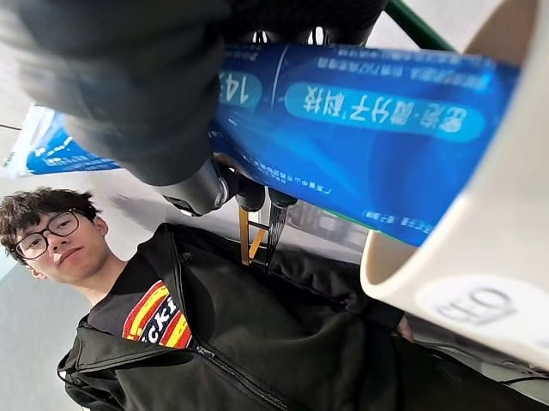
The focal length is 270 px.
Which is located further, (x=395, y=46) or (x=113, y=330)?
(x=113, y=330)

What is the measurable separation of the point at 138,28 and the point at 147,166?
3.8 cm

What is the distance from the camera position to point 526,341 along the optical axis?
7.4 cm

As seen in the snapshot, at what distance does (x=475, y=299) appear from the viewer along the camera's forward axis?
0.072 meters

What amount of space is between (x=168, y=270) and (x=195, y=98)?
1.410 feet

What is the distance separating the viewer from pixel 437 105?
72 millimetres

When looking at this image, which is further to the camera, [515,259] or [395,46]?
[395,46]

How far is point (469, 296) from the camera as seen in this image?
73 millimetres

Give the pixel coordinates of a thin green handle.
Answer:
(412, 20)

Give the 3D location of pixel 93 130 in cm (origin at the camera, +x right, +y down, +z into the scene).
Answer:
(-3.9, -2.1, 6.4)

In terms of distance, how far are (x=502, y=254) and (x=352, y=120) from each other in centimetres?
5.1

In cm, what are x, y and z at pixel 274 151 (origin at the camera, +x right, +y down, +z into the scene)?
(0.4, -2.1, 8.4)

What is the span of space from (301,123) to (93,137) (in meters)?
0.058

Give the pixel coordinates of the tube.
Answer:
[369, 128]

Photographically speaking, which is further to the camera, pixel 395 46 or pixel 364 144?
pixel 395 46

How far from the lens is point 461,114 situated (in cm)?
7.0

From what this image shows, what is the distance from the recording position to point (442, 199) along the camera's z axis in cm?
8.1

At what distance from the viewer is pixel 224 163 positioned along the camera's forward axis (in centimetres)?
10.3

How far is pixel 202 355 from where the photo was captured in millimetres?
362
